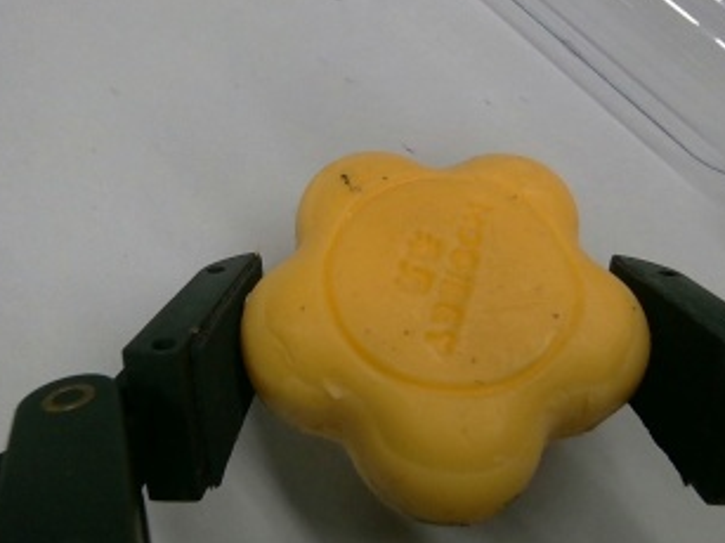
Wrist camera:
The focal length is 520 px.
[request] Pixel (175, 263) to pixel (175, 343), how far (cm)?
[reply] 5 cm.
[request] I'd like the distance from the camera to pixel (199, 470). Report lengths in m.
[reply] 0.07 m.
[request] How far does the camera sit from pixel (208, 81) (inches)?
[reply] 5 in.
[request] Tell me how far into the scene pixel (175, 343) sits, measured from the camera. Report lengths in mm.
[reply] 66 mm.
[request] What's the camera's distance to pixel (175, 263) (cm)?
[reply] 12 cm.
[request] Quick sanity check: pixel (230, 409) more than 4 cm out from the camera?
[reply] Yes.
